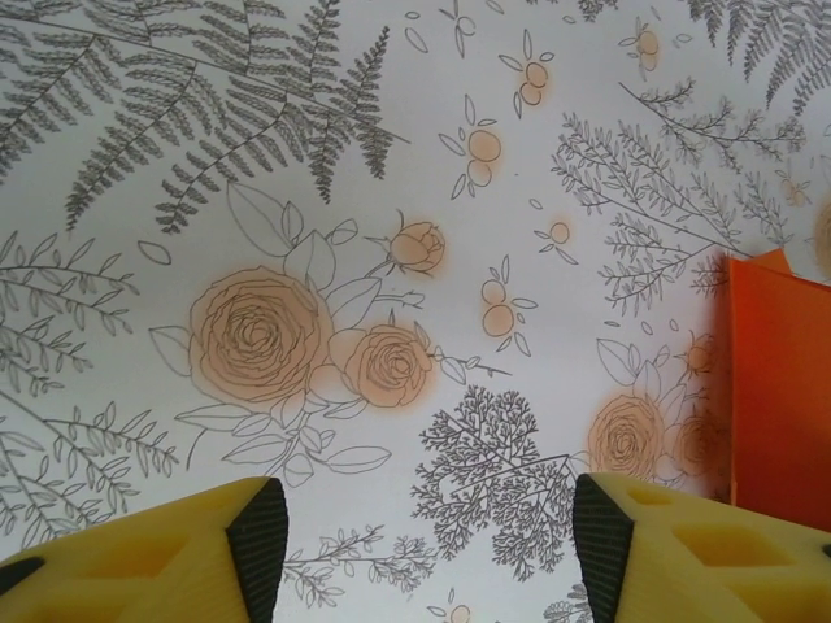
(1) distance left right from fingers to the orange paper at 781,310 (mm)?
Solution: Roughly 156 mm to the right for the orange paper at 781,310.
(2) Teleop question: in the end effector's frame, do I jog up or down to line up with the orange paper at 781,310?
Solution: In the tool frame, pointing straight at the orange paper at 781,310 requires the gripper to move down.
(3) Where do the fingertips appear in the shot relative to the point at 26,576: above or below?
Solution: The fingertips appear above the point at 26,576 in the shot.
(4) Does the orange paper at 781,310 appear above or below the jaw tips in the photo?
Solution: In the photo, the orange paper at 781,310 is above the jaw tips.
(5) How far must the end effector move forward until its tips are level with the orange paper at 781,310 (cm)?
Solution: About 12.9 cm.
